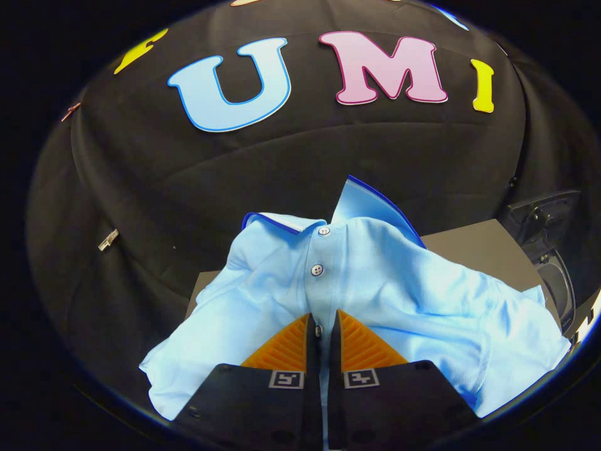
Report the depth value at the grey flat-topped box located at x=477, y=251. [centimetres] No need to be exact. 16
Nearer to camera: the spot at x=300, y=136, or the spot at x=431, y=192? spot at x=300, y=136
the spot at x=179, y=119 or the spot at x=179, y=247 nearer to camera spot at x=179, y=119
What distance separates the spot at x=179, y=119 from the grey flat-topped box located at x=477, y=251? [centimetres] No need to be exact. 68
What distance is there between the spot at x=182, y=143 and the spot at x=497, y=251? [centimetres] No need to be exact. 69
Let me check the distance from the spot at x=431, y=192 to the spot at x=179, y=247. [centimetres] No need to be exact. 99
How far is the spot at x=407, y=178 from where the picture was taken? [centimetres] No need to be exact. 62
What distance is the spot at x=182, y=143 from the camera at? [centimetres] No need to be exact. 45
